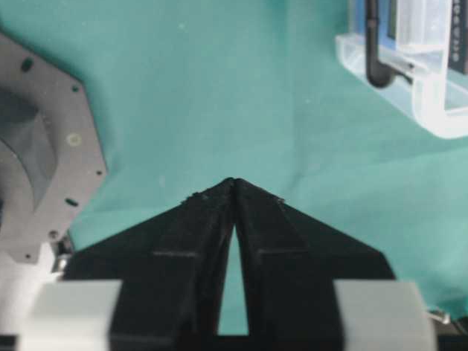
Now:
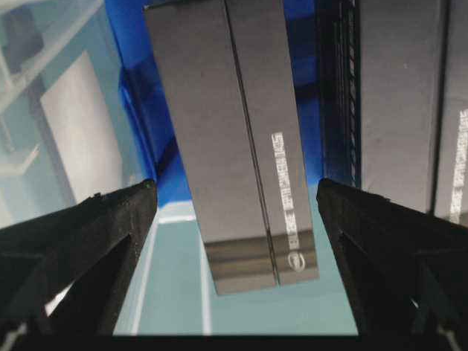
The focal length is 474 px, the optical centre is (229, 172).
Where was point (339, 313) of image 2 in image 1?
out of view
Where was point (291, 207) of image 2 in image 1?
out of view
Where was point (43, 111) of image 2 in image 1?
out of view
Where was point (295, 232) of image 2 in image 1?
out of view
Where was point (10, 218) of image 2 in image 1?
out of view
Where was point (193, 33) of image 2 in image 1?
out of view
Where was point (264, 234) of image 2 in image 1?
out of view
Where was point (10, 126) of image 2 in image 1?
out of view
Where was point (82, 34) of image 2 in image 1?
out of view
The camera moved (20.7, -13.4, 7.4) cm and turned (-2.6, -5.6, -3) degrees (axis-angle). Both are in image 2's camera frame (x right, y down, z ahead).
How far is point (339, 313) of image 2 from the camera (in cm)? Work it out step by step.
Same point in image 1: out of view, so can't triangulate
Estimated depth ≈ 22.8 cm
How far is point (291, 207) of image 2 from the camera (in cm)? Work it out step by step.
Same point in image 1: out of view, so can't triangulate
Estimated depth ≈ 21.2 cm
